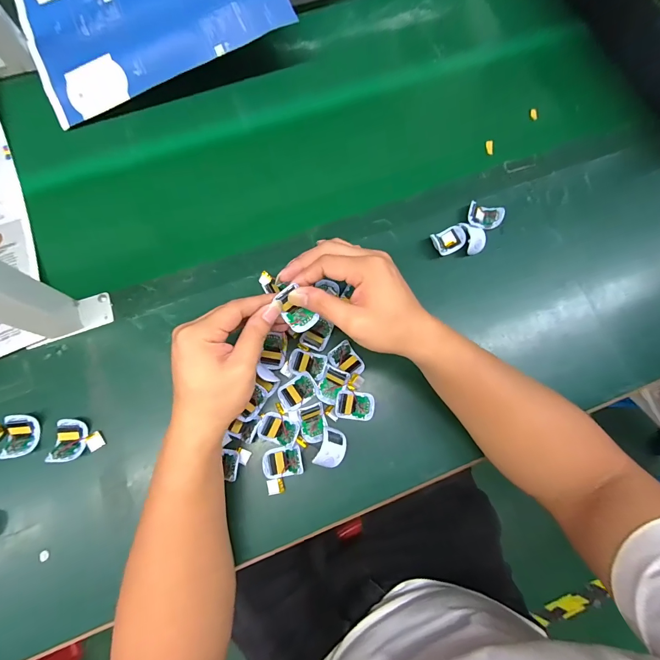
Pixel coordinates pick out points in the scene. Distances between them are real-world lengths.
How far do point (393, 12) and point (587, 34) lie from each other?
331 mm

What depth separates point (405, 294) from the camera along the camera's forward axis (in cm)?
30.0

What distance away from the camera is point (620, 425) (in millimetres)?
1125

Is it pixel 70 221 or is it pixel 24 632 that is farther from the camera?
pixel 70 221

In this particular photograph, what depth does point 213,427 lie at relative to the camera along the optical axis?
11.12 inches

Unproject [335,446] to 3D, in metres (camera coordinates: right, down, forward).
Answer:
(0.006, 0.123, 0.360)

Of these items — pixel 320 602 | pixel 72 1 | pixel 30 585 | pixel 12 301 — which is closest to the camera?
pixel 12 301

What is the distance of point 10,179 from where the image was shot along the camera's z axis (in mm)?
464

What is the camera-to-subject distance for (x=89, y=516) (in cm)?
36.0

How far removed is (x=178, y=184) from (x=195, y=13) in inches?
9.24

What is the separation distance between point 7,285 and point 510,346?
0.52 metres

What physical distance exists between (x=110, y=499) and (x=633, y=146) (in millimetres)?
808

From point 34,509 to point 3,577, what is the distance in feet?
0.21

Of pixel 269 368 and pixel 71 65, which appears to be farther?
pixel 71 65

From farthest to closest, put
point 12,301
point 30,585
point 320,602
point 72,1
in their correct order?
point 72,1 > point 320,602 > point 30,585 > point 12,301

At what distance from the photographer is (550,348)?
419 millimetres

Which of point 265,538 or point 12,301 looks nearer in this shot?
point 12,301

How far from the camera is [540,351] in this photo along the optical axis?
41.9cm

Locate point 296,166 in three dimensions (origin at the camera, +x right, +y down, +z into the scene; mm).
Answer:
(-64, -311, 650)

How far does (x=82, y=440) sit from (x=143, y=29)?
563 mm

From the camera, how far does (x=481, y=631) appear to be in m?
0.32

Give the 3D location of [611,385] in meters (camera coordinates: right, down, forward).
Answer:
(0.338, 0.067, 0.409)

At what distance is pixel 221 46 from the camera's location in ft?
1.60
